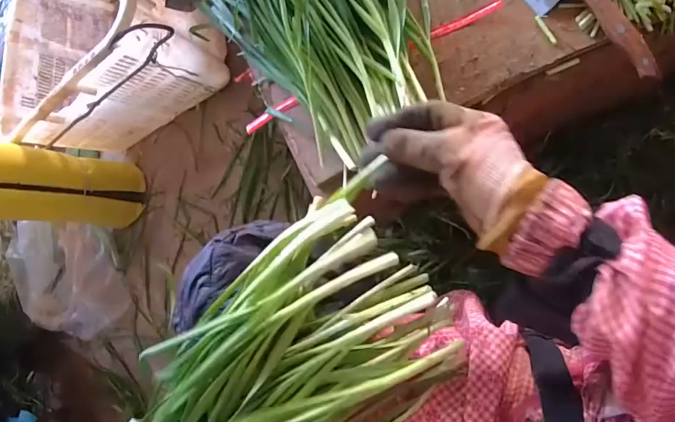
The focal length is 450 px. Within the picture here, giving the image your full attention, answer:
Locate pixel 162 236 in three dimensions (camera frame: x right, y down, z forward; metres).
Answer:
(-0.408, 0.050, 0.983)

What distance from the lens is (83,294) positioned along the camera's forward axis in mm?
913

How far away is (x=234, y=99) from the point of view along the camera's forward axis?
0.931m

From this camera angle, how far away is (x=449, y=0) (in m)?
0.444

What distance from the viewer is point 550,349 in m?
0.343

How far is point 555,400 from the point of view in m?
0.290

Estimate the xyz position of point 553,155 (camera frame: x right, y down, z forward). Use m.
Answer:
(0.288, -0.083, 0.549)

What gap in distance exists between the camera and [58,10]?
3.142ft

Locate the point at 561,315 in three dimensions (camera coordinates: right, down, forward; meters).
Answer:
(0.149, 0.064, 0.262)

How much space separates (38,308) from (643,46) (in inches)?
50.65

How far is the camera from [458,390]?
319 millimetres

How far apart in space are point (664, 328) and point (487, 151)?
0.153 metres

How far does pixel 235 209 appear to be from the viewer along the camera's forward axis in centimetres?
90.7

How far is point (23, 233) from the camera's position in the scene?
2.955 feet
